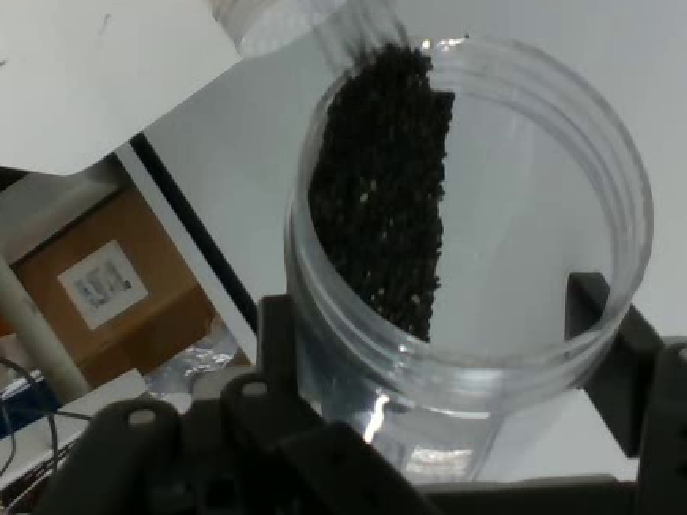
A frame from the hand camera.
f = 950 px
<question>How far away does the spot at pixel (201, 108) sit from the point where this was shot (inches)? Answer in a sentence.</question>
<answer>From the viewpoint of this photo, the spot at pixel (201, 108) is 45 in away.</answer>
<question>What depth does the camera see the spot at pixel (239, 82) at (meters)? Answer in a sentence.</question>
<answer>In this image, the depth of the spot at pixel (239, 82) is roughly 1.12 m.</answer>
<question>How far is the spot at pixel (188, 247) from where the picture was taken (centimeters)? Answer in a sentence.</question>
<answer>The distance from the camera to the spot at pixel (188, 247) is 117 cm.</answer>
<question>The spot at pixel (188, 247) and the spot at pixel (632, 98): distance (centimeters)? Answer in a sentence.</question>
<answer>From the spot at pixel (188, 247) to the spot at pixel (632, 98) it is 54 cm.</answer>
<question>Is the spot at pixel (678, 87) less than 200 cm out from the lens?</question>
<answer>yes</answer>
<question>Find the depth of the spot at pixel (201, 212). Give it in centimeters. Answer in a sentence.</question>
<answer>Measured from the camera, the spot at pixel (201, 212) is 116 cm away.</answer>
